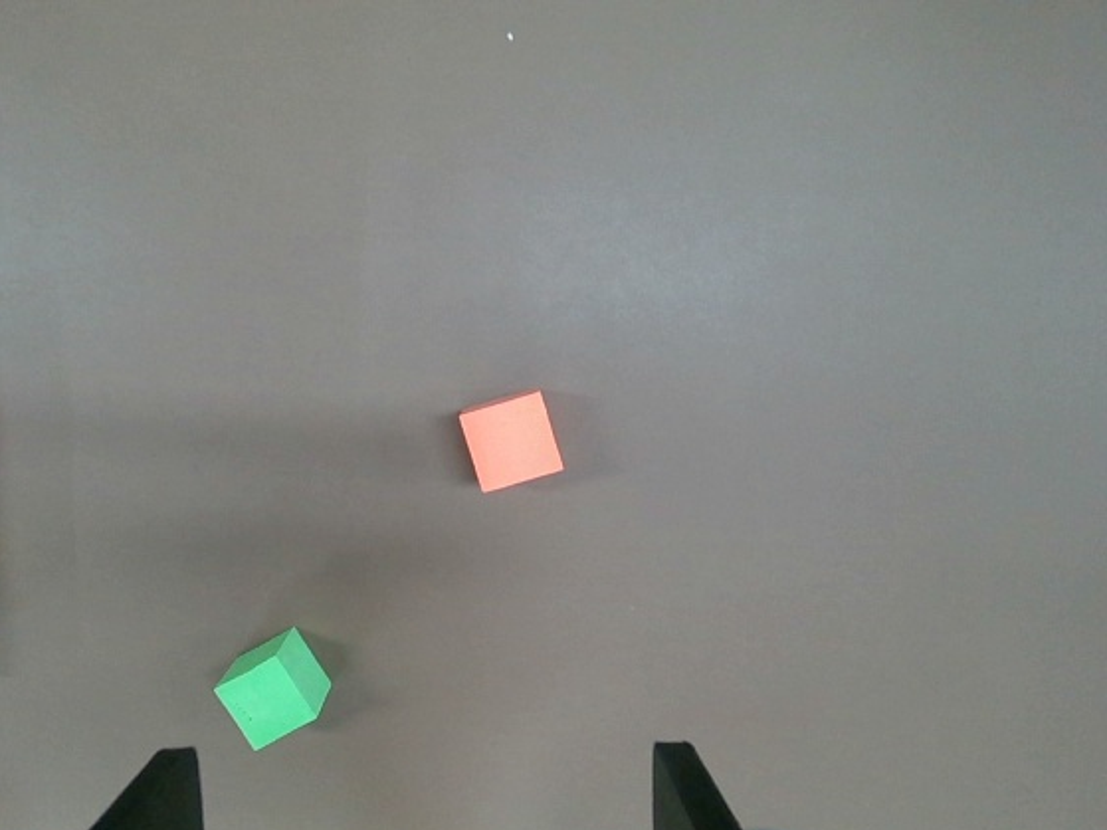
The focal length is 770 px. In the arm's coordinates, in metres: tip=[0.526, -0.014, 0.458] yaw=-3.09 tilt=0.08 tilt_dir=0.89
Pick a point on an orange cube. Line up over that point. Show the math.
Orange cube: at (509, 436)
Going straight down, the gripper lands at: (487, 463)
Gap right in the image ≈ 0.016 m
Gap up in the image ≈ 0.019 m
Image right, in the arm's axes = (cos(yaw), sin(yaw)) = (cos(-3.09), sin(-3.09)) = (-0.999, -0.052)
Image up, in the arm's axes = (-sin(yaw), cos(yaw)) = (0.052, -0.999)
Move = gap right × image right + gap up × image up = 0.016 × (-0.999, -0.052) + 0.019 × (0.052, -0.999) = (-0.015, -0.020) m
Goal = tip + move = (0.526, -0.014) + (-0.015, -0.020) = (0.511, -0.034) m
Length of the move = √((-0.015)² + (-0.020)²) = 0.025 m
Lined up already (within 0.02 m)? 0.025 ≥ 0.02, so no
